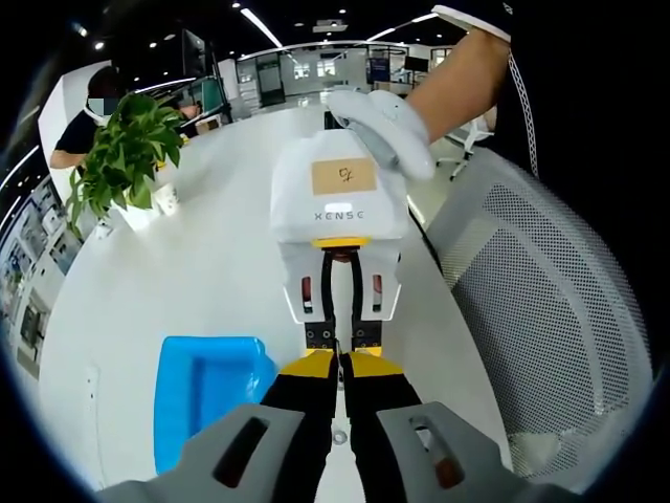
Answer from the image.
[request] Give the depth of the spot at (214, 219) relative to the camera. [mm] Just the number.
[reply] 392
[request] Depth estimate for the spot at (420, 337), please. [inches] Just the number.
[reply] 8.4
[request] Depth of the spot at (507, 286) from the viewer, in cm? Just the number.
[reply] 20.7
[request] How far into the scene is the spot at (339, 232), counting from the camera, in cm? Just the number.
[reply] 8.7
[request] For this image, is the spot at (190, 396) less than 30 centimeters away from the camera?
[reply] Yep.
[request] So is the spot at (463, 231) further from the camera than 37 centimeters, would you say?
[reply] Nope.
